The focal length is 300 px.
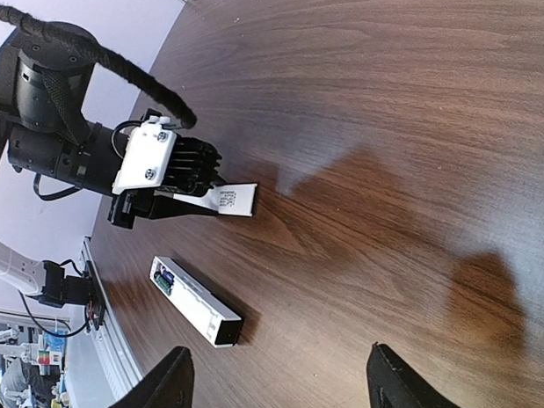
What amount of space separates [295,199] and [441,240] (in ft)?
0.381

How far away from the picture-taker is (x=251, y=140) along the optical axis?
28.9 centimetres

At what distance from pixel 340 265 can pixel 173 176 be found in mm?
123

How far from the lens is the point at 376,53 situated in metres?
0.209

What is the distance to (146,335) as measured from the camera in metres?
0.357

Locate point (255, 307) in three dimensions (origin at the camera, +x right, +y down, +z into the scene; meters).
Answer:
(-0.014, 0.085, 0.235)

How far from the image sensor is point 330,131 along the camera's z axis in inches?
8.83

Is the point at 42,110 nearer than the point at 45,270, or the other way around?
the point at 42,110

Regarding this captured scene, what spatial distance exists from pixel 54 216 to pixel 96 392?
0.450m

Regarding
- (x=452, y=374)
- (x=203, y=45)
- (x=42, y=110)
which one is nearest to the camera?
(x=452, y=374)

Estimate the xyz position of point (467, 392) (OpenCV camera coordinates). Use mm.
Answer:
(106, 103, 115)

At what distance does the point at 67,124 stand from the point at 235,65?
0.783 ft

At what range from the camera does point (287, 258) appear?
8.84 inches

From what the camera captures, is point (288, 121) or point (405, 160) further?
point (288, 121)

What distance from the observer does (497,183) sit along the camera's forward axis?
13.3cm

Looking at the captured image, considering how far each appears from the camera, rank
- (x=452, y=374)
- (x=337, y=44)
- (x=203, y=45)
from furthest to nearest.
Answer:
(x=203, y=45) → (x=337, y=44) → (x=452, y=374)

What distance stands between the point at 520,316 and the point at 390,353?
3.74 inches

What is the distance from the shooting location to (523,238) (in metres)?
0.117

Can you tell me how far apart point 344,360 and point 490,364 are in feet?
0.305

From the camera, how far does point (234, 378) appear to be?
232 millimetres

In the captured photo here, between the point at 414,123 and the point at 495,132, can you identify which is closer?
the point at 495,132

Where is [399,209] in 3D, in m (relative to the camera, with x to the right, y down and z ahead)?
(0.079, 0.004, 0.173)

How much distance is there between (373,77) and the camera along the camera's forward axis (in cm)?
20.7
